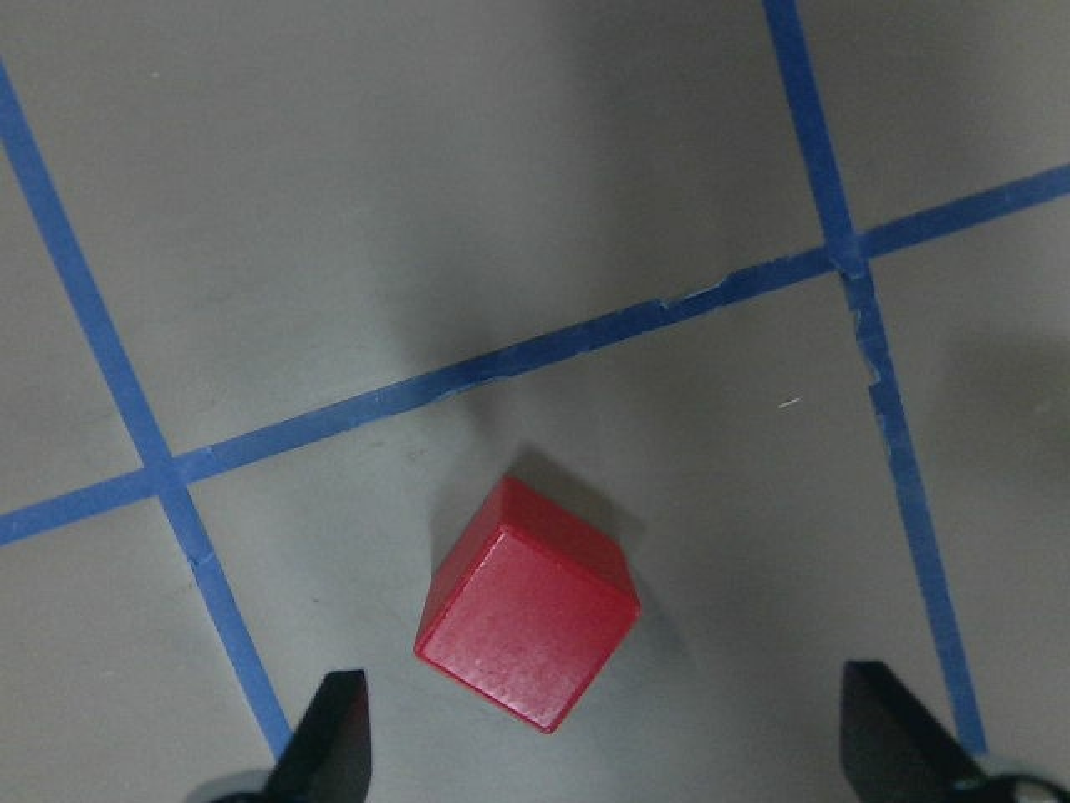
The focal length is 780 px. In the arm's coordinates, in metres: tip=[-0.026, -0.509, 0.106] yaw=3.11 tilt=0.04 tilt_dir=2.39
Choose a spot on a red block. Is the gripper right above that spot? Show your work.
Red block: at (532, 601)
Going straight down, the gripper lands at: (578, 578)
Error right in the image ≈ -0.013 m
Error up in the image ≈ -0.006 m
Image right, in the arm's axes = (cos(yaw), sin(yaw)) = (cos(3.11), sin(3.11)) = (-1.000, 0.032)
Image up, in the arm's axes = (-sin(yaw), cos(yaw)) = (-0.032, -1.000)
Move = error right × image right + error up × image up = -0.013 × (-1.000, 0.032) + (-0.006) × (-0.032, -1.000) = (0.013, 0.006) m
Goal = tip + move = (-0.026, -0.509) + (0.013, 0.006) = (-0.013, -0.503) m
Length of the move = √(0.013² + 0.006²) = 0.014 m
Lined up (within 0.02 m)? 0.014 < 0.02, so yes
